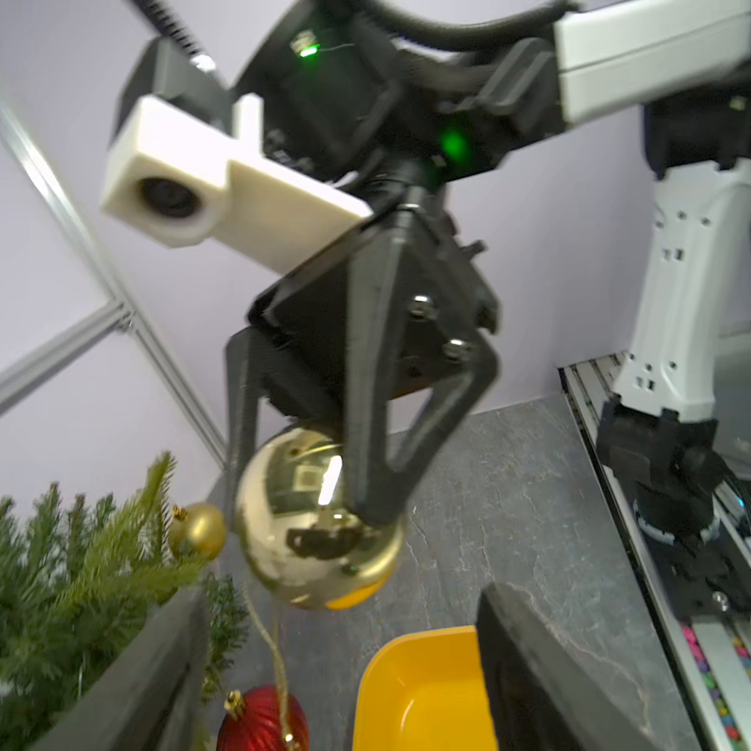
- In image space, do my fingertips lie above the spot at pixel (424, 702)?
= yes
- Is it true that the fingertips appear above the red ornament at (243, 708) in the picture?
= yes
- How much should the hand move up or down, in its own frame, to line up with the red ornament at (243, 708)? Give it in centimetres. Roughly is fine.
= 22 down
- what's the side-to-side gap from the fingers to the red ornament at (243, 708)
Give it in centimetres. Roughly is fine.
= 6 left
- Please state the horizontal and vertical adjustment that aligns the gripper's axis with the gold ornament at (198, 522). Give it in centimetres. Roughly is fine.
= 13 left / 22 down
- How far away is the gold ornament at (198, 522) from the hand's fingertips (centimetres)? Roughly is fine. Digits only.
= 36
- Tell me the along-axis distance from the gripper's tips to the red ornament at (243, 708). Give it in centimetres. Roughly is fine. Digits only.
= 9
